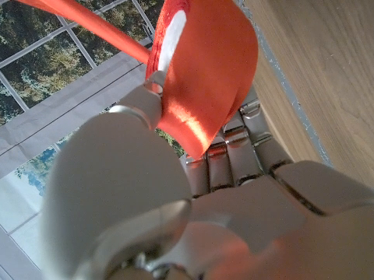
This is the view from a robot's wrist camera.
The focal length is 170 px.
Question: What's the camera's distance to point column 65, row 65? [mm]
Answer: 490mm

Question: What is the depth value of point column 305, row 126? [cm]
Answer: 34.4cm

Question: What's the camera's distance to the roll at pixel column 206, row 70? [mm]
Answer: 97mm

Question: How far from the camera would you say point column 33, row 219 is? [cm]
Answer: 46.3cm

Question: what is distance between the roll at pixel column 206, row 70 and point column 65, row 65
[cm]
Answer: 54.0cm

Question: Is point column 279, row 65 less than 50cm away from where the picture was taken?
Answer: Yes

